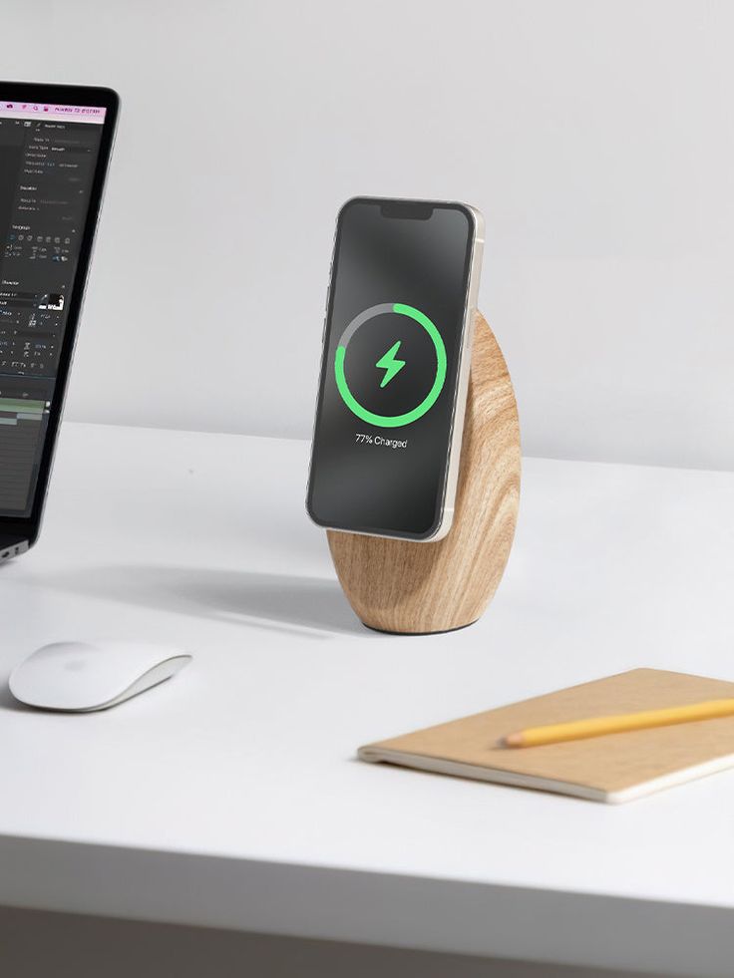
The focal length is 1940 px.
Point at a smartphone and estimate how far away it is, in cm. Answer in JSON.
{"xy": [396, 368], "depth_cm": 90.2}
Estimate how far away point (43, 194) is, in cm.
105.8
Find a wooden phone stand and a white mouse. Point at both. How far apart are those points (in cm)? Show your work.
Wooden phone stand: at (473, 530), depth ≈ 90.6 cm
White mouse: at (93, 673), depth ≈ 78.1 cm
Offset in the image plane ≈ 16.9 cm
Depth offset = 90.6 - 78.1 = 12.5 cm
Straight-line distance = sqrt(offset in the image plane^2 + depth offset^2) = sqrt(16.9^2 + 12.5^2) = 21.0 cm
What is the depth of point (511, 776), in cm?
71.1
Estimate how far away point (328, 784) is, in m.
0.71
